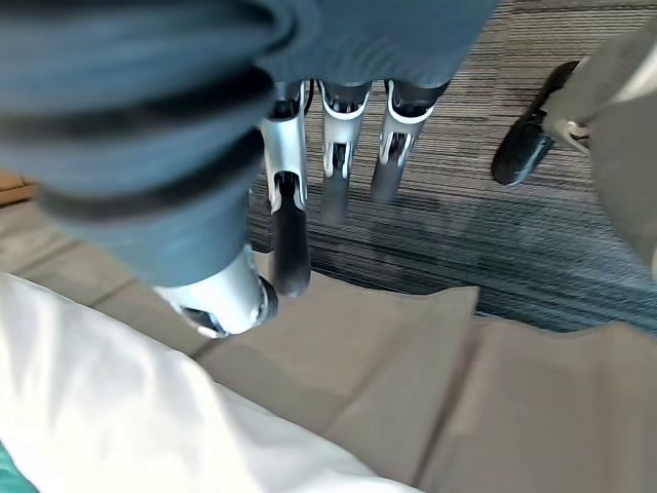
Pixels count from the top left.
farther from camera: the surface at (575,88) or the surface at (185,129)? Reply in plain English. I think the surface at (575,88).
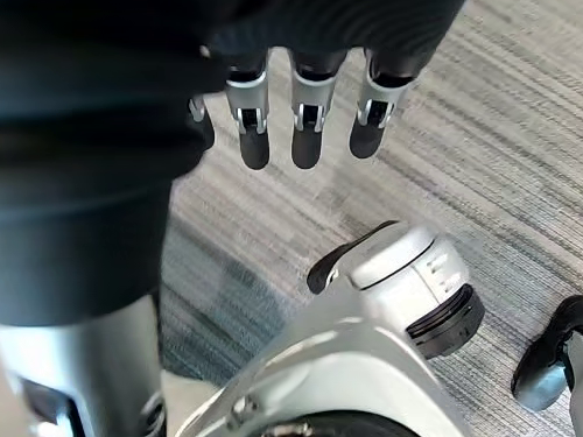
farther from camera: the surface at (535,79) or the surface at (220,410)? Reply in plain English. I think the surface at (535,79).
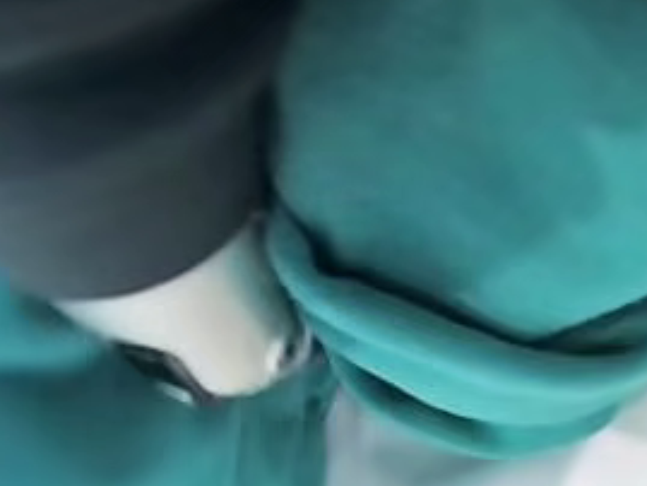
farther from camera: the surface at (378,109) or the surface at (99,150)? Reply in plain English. I think the surface at (378,109).
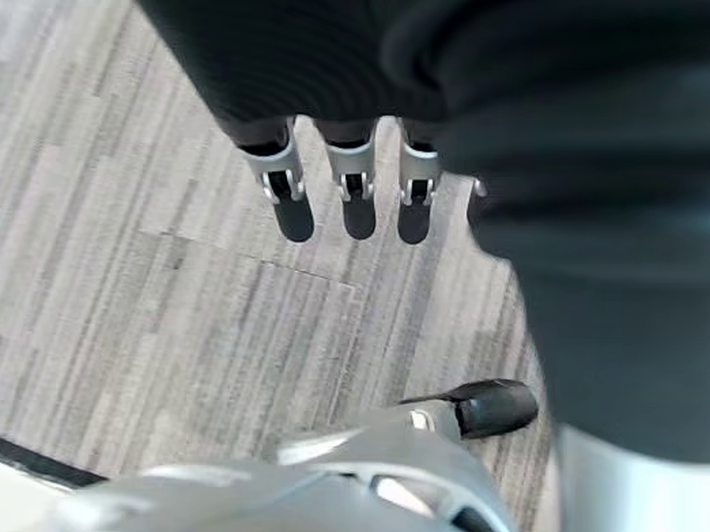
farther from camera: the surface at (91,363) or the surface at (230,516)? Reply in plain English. I think the surface at (91,363).
